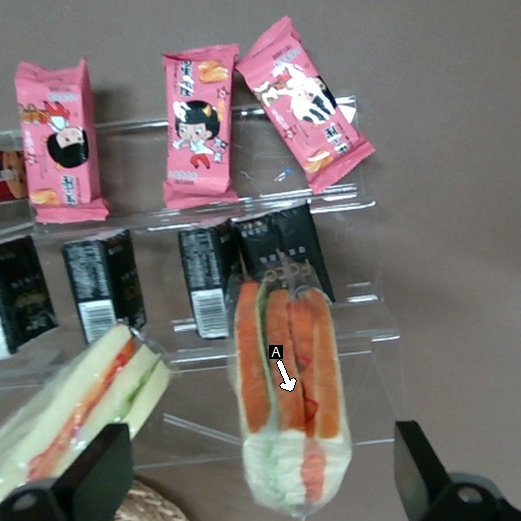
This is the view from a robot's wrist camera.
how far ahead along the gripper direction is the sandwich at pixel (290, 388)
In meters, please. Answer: Estimated 0.046 meters.
